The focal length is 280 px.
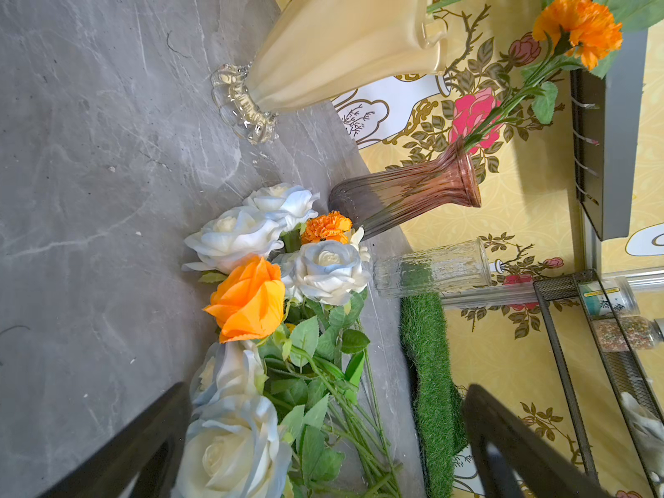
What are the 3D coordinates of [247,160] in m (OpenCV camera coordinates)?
(-0.104, -0.102, 0.336)

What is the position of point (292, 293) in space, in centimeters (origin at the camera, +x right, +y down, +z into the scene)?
(-3.9, 4.0, 27.2)

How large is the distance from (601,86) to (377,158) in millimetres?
393

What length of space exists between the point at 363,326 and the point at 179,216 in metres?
0.35

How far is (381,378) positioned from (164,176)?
448mm

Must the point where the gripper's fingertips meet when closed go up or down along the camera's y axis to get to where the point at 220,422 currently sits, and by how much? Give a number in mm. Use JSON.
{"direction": "down", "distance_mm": 63}

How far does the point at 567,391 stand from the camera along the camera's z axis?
65.7cm

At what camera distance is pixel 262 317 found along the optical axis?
0.21 m

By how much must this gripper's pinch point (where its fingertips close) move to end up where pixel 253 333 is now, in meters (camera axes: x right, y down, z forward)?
(-0.059, 0.014, 0.122)

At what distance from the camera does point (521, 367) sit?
2.573 feet

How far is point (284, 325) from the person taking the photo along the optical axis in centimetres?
25.8

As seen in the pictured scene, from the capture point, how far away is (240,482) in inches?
6.69

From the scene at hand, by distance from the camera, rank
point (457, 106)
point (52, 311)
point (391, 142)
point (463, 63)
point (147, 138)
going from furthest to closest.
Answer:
1. point (391, 142)
2. point (457, 106)
3. point (463, 63)
4. point (147, 138)
5. point (52, 311)

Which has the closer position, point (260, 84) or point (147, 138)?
point (147, 138)

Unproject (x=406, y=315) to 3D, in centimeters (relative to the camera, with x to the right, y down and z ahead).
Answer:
(16.3, 13.6, 62.2)

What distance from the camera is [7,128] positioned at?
0.544 feet

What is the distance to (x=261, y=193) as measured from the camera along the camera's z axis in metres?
0.32

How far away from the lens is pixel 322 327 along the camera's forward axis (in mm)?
306

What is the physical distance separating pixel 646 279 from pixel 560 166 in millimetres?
401

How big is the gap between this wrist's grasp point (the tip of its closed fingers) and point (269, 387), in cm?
19.4

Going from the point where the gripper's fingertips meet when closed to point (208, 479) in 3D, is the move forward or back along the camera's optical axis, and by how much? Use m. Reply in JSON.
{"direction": "forward", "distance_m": 0.076}

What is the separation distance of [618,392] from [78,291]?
868 millimetres

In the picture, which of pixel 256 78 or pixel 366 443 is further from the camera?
pixel 366 443

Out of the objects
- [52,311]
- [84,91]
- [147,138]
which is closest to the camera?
[52,311]

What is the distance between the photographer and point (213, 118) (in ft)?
0.99

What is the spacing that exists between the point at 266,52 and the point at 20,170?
21.9 centimetres

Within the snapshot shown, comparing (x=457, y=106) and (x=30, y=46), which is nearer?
(x=30, y=46)
